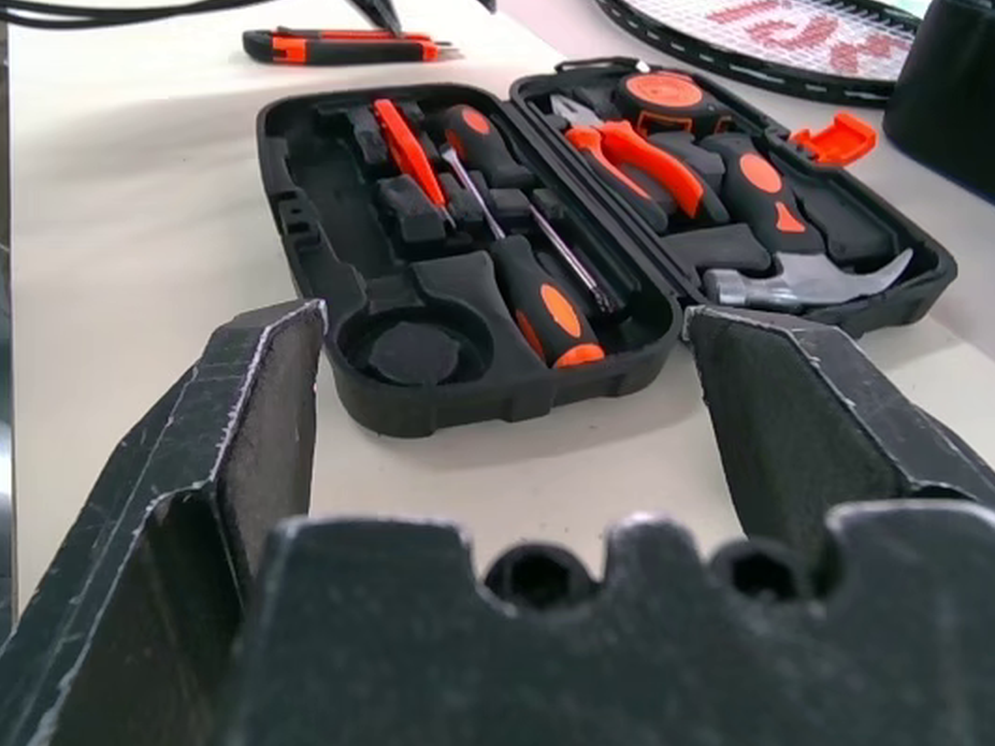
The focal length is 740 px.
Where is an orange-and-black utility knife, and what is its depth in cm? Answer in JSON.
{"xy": [346, 45], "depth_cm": 52.8}
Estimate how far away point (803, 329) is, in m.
0.08
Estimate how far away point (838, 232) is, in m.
0.35
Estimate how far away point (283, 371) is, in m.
0.08
